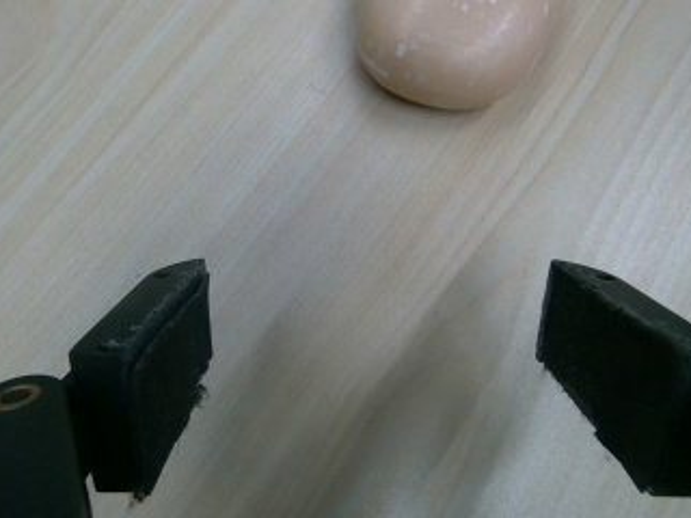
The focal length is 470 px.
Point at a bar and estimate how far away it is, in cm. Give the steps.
Position in the image: (452, 44)
Opposite edges: (359, 56), (534, 56)
Span in pixels = 534 - 359 = 175 px
Real span ~ 4.8 cm
Distance from the camera = focal length * real span / span in pixels = 470 * 4.8 / 175 = 12.9 cm
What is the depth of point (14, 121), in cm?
14.6
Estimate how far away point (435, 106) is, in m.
0.135
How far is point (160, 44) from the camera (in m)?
0.151
